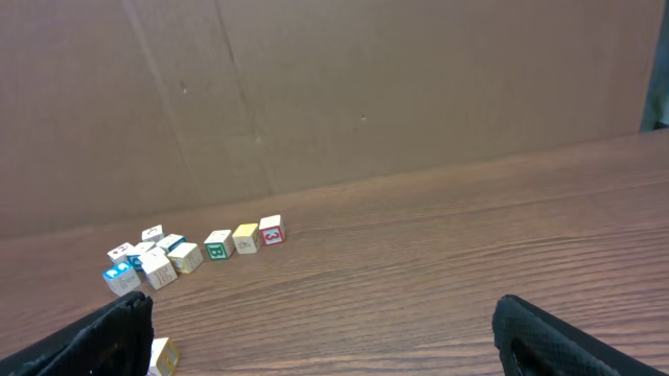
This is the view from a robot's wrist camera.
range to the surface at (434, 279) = 362 mm
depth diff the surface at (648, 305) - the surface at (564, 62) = -260 mm
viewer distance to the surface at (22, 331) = 423 mm
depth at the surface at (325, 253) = 445 mm
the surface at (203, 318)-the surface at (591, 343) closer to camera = the surface at (591, 343)
